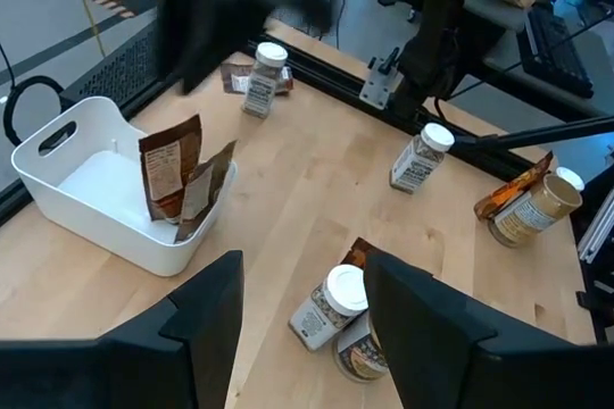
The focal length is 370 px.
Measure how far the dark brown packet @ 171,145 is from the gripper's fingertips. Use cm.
27.5 cm away.
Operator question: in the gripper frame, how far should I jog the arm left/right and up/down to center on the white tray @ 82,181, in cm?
You'd move 23.4 cm left and 6.4 cm down.
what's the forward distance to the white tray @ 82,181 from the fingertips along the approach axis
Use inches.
Around 12.8 in forward.
